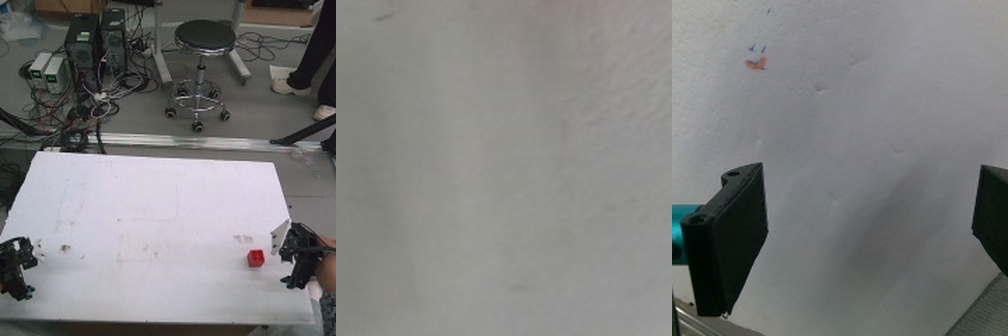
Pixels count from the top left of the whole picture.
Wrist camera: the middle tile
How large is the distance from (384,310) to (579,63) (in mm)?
86

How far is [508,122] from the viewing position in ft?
0.558

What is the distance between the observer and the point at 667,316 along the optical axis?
19.5 cm

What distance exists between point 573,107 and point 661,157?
0.094ft

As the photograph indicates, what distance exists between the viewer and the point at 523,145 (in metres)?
0.173

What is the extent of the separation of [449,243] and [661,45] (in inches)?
3.03

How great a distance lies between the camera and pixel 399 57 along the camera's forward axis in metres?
0.161

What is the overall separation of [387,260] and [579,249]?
2.09 inches

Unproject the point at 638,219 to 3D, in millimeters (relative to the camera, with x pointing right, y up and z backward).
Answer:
(36, -14, -184)

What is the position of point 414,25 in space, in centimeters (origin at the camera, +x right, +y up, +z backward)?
(-2.3, 3.6, -15.9)

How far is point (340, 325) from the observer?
7.02 inches

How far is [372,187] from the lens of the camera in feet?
0.555

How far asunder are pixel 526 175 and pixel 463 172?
17 mm

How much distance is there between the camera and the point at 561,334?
19.0cm

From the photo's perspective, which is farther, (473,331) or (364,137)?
(473,331)

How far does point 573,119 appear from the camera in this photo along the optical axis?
0.173m

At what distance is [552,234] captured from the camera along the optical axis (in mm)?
181

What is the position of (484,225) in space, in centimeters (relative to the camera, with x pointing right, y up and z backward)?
(-0.6, -1.5, -17.7)

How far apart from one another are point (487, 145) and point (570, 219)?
31 mm

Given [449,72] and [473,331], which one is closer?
[449,72]
